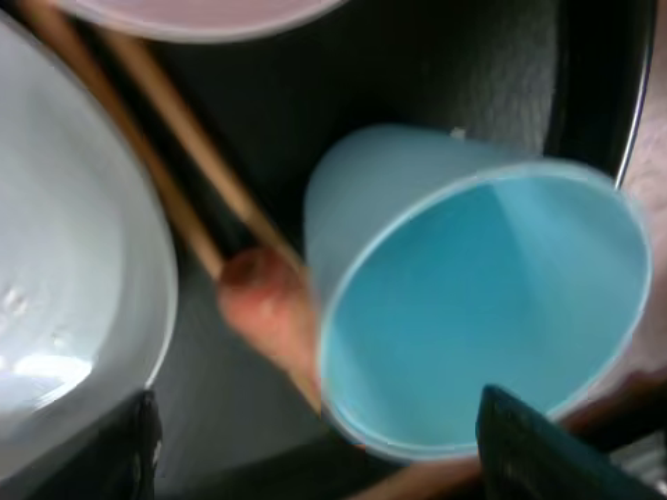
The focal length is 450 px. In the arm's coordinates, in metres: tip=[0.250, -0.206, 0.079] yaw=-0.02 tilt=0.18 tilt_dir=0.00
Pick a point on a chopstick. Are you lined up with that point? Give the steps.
Chopstick: pixel (50, 25)
Where the gripper would land: (286, 274)
Offset right in the image ≈ -0.062 m
Offset up in the image ≈ 0.073 m
Image right, in the arm's axes = (cos(yaw), sin(yaw)) = (cos(-0.02), sin(-0.02)) = (1.000, -0.020)
Image up, in the arm's axes = (-sin(yaw), cos(yaw)) = (0.020, 1.000)
Move = offset right × image right + offset up × image up = -0.062 × (1.000, -0.020) + 0.073 × (0.020, 1.000) = (-0.061, 0.074) m
New position = tip + move = (0.250, -0.206) + (-0.061, 0.074) = (0.189, -0.132) m
Length of the move = √((-0.061)² + 0.074²) = 0.096 m
Lined up (within 0.02 m)? 0.096 ≥ 0.02, so no
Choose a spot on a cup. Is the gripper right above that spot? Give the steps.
Cup: pixel (480, 256)
Where the gripper would land: (286, 274)
Offset right in the image ≈ 0.063 m
Offset up in the image ≈ 0.006 m
Image right, in the arm's axes = (cos(yaw), sin(yaw)) = (cos(-0.02), sin(-0.02)) = (1.000, -0.020)
Image up, in the arm's axes = (-sin(yaw), cos(yaw)) = (0.020, 1.000)
Move = offset right × image right + offset up × image up = 0.063 × (1.000, -0.020) + 0.006 × (0.020, 1.000) = (0.063, 0.005) m
New position = tip + move = (0.250, -0.206) + (0.063, 0.005) = (0.313, -0.201) m
Length of the move = √(0.063² + 0.005²) = 0.063 m
Lined up (within 0.02 m)? 0.063 ≥ 0.02, so no
